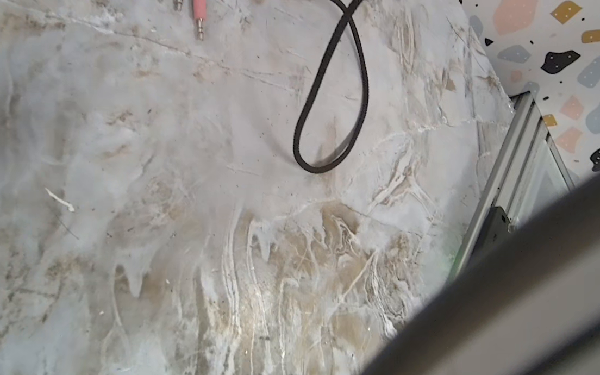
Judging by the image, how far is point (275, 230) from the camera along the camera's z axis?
0.28 m

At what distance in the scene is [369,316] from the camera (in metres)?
0.33

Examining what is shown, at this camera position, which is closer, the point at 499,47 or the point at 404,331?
the point at 404,331

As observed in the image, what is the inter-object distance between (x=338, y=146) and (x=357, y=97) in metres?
0.06

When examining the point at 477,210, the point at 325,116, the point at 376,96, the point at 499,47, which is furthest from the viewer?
the point at 499,47

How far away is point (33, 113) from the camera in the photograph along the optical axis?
0.20 meters

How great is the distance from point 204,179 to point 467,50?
1.315 ft

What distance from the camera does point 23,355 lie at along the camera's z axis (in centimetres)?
18.3

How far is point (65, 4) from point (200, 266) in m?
0.17

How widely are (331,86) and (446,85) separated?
0.19m

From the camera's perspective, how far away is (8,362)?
17.9cm

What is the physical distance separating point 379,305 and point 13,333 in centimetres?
27.4

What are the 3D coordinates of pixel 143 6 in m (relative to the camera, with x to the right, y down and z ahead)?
(-0.105, -0.113, 0.242)

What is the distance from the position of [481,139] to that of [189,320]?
0.41 metres

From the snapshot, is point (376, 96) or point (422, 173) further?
point (422, 173)

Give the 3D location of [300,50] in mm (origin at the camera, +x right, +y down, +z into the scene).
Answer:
(0, -110, 319)

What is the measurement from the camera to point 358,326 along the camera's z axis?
1.059 ft

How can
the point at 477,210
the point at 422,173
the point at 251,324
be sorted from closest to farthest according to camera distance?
the point at 251,324, the point at 422,173, the point at 477,210

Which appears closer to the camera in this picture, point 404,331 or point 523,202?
point 404,331

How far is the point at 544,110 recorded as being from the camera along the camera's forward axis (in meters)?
0.59

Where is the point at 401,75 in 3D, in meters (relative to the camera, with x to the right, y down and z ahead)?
(0.107, -0.111, 0.400)

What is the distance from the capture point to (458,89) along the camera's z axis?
465 millimetres

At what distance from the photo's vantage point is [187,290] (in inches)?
9.35
